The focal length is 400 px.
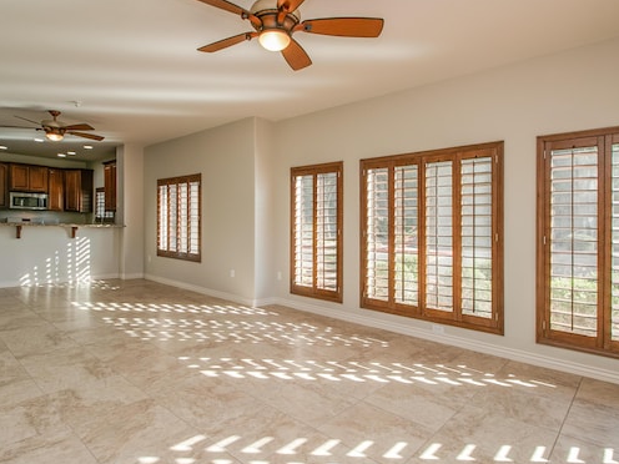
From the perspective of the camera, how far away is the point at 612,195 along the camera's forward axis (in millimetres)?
3346

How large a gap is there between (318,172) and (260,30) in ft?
9.67

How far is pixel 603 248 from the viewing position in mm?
3384

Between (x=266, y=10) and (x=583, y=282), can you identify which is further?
(x=583, y=282)

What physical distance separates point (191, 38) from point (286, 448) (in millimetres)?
3032

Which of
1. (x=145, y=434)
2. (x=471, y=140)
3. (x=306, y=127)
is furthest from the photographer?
(x=306, y=127)

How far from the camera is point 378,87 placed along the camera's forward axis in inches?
175

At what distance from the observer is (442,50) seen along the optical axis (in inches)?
138

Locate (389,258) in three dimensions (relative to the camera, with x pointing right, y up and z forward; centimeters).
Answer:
(89, -30, 464)

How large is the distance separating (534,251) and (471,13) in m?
2.08

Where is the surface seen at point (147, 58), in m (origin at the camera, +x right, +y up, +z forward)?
(-1.48, 1.59, 3.50)

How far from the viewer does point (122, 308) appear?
531cm

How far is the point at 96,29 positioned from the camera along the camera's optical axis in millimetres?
2956

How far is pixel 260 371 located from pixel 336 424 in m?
0.98

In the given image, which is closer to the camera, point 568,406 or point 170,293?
point 568,406

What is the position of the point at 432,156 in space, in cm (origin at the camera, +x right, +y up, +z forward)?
(126, 79, 428)

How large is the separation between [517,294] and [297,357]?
2.07m

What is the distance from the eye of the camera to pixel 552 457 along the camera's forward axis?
2314 millimetres

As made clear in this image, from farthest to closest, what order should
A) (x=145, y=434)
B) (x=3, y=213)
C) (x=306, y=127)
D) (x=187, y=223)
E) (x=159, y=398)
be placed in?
(x=3, y=213)
(x=187, y=223)
(x=306, y=127)
(x=159, y=398)
(x=145, y=434)

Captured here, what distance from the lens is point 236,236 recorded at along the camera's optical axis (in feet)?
19.3

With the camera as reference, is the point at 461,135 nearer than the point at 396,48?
No

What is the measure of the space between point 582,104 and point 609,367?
2.13 metres

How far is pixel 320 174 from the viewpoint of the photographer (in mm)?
5311
